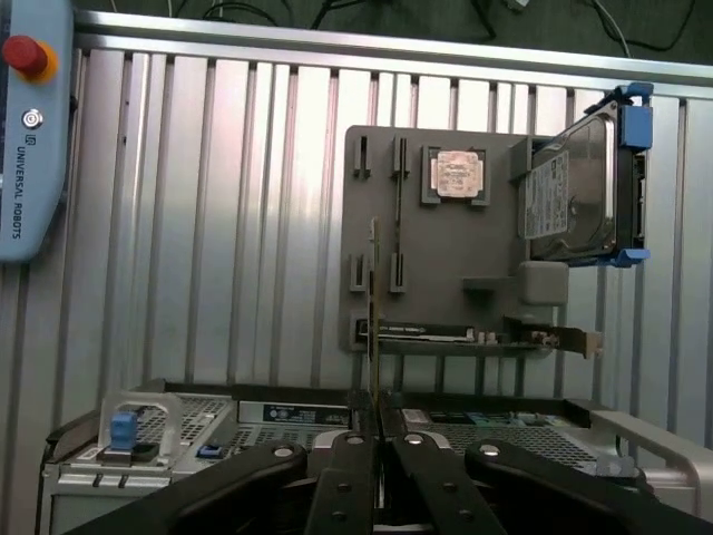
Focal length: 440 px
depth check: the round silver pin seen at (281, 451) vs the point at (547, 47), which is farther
the point at (547, 47)
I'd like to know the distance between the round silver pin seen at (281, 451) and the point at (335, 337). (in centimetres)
31.8 cm
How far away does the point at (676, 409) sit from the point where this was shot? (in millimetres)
437 mm
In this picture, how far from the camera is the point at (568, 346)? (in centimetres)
32.8 cm
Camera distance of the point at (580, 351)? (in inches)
12.2 in
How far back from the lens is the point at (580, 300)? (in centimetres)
43.5 cm
